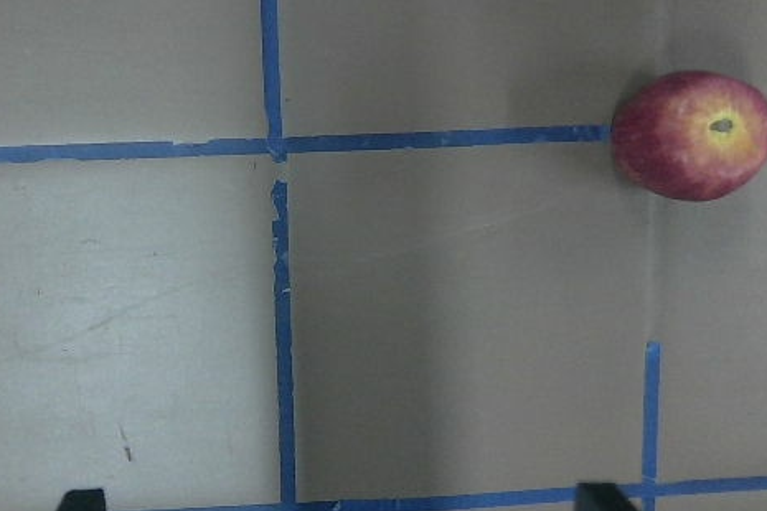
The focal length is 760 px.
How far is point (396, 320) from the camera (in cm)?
48.7
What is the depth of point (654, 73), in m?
0.472
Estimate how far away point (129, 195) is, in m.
0.470
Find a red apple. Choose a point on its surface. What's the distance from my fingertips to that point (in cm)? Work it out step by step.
Where the fingertips would meet: at (335, 501), depth ≈ 16.0 cm
Red apple: at (691, 137), depth ≈ 41.7 cm
Ahead = object depth - fingertip depth = 41.7 - 16.0 = 25.7 cm
Right of the fingertips ≈ 21.4 cm
Down from the fingertips ≈ -10.6 cm
Straight-line distance = √(ahead² + right² + down²) = √(25.7² + 21.4² + (-10.6)²) = 35.1 cm
